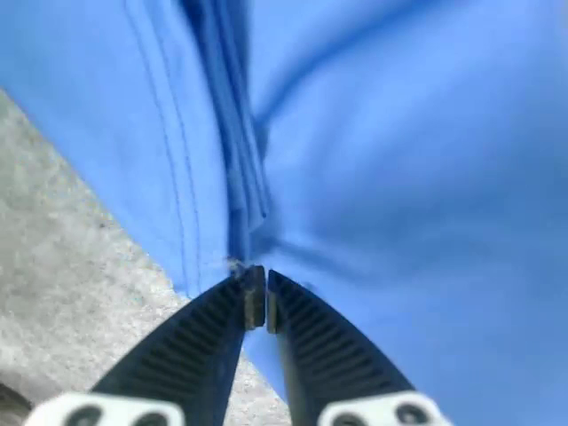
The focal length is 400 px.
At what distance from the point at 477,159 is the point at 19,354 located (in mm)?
244

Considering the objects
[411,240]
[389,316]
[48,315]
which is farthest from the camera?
[48,315]

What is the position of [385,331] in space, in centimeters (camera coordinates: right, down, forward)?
(3.9, 5.0, 16.8)

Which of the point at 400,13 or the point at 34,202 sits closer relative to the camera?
the point at 400,13

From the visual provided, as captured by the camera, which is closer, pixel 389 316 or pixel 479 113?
pixel 479 113

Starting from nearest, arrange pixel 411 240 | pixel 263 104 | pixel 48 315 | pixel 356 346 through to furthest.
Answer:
pixel 356 346, pixel 263 104, pixel 411 240, pixel 48 315

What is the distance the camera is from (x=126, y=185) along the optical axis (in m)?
0.144

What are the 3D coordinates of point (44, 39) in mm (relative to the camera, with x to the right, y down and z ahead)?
(-71, -50, 114)

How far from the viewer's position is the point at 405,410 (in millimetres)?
75

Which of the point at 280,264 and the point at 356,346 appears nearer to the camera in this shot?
the point at 356,346

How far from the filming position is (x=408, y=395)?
7.8 cm

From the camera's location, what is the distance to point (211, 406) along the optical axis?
0.086 m

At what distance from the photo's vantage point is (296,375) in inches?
3.48

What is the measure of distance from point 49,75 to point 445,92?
4.64 inches

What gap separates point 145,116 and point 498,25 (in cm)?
10.2

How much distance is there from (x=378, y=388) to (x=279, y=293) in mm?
47

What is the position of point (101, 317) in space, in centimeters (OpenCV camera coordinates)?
(-9.1, 4.9, 19.1)

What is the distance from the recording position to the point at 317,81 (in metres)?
0.112

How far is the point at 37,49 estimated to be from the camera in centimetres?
11.6

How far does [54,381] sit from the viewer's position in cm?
22.9

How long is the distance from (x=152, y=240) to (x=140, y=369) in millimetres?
74

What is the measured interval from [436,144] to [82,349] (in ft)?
0.647

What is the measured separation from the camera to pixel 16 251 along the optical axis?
0.172 meters
